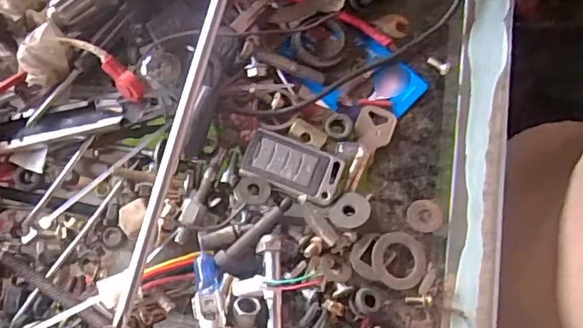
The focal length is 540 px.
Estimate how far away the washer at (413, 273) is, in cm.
31.0
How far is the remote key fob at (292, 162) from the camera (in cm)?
31.9
